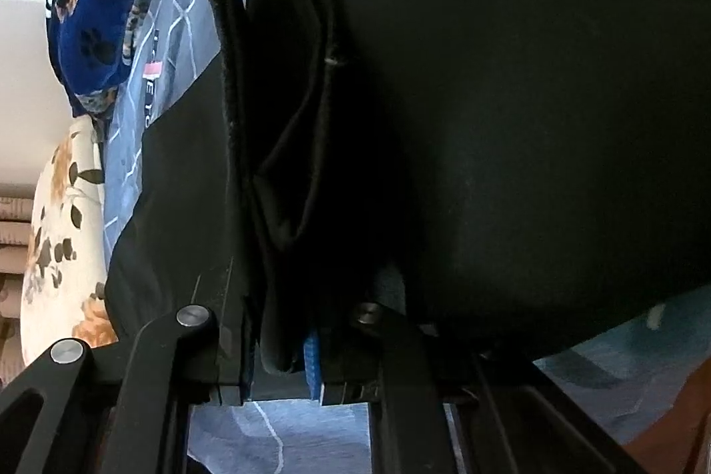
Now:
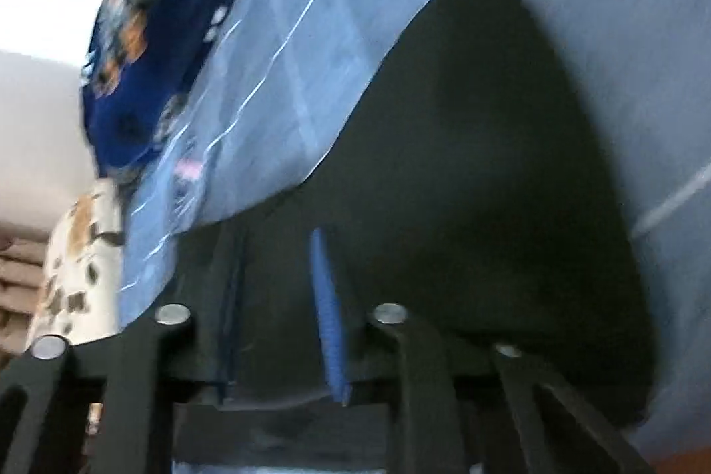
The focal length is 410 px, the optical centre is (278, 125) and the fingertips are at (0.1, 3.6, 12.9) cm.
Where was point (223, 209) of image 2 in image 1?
[189, 90]
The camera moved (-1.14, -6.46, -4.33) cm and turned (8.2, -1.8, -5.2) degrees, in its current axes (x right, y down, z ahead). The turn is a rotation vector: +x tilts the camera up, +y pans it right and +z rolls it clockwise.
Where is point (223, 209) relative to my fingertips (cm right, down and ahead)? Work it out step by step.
Same point in image 1: (189, 90)
Lens distortion: small
Corrected for the turn = (189, 90) rotated by (-8.2, 1.8, 5.2) degrees = (204, 141)
Shift in y = 141 − 209 = -68 px
Pixels from centre = 141 − 125 = 16 px
Depth = (focal length × move down − pixels from centre × move ahead) / shift = (410 × (-6.46) − 16 × (-4.33)) / (-68) = (-2648.6 − (-69.28)) / (-68) = -2579.32 / (-68) = 37.9 cm
Right of the camera ≈ -5.2 cm
Down from the camera ≈ 7.9 cm
Offset = (right, down, depth) − fingertips = (-5.2, 7.9, 37.9) − (0.1, 3.6, 12.9) = (-5.3, 4.3, 25.0) cm
Would the fingertips close on that exact spot? no
